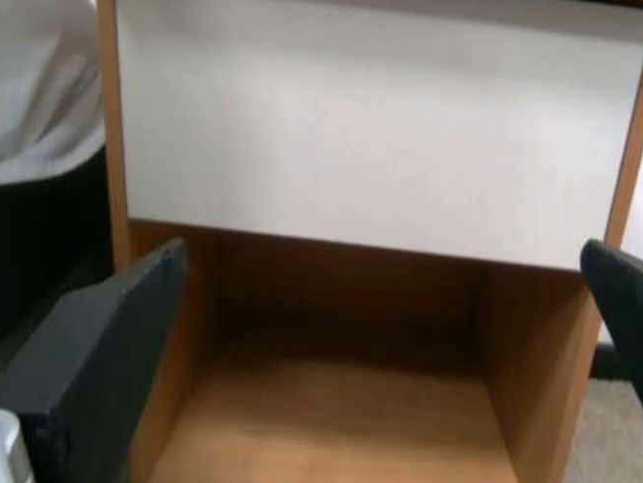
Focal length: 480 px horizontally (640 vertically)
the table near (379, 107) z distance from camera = 333 mm
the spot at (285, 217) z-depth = 362 mm
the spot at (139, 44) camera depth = 333 mm
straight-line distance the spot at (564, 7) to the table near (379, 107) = 128 mm
